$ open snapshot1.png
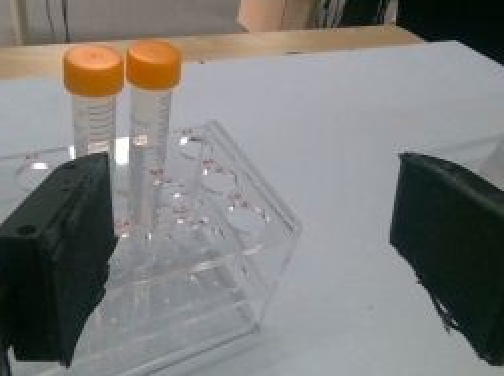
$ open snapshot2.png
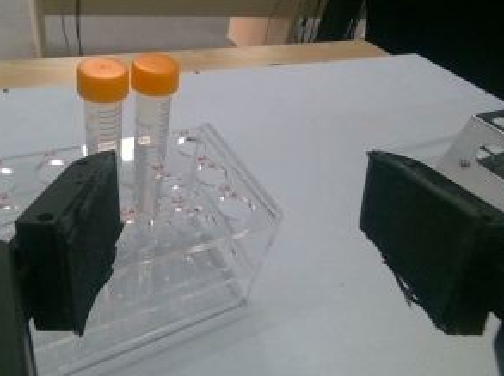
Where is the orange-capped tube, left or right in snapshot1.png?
left

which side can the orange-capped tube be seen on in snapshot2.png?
left

